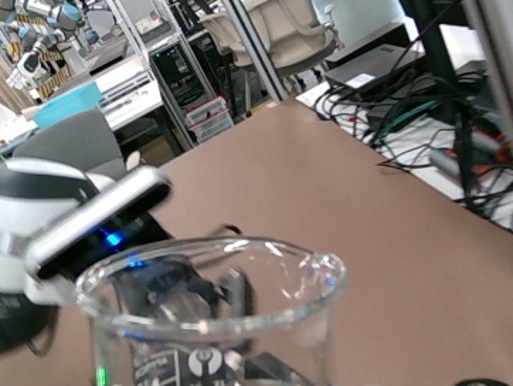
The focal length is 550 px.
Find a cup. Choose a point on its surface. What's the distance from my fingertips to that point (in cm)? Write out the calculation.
Where the fingertips would meet: at (240, 354), depth ≈ 16.4 cm
Cup: at (211, 328), depth ≈ 9.5 cm
Ahead = object depth − fingertip depth = 9.5 − 16.4 = -6.9 cm
Right of the fingertips ≈ 0.0 cm
Down from the fingertips ≈ -3.0 cm
Total distance = √(ahead² + right² + down²) = √((-6.9)² + 0.0² + (-3.0)²) = 7.5 cm
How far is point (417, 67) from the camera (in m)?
1.197
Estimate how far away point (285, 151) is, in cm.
121.4
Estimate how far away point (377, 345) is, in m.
0.596
